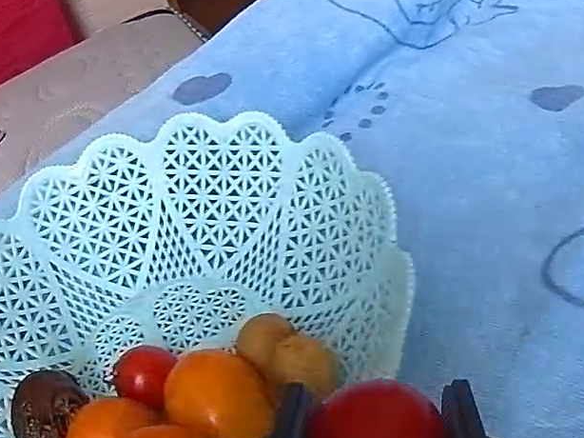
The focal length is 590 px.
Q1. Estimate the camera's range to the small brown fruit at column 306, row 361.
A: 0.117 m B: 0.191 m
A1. B

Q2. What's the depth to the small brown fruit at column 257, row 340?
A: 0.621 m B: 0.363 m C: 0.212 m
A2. C

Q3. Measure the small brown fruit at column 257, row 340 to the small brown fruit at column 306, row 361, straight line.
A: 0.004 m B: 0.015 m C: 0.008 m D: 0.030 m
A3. D

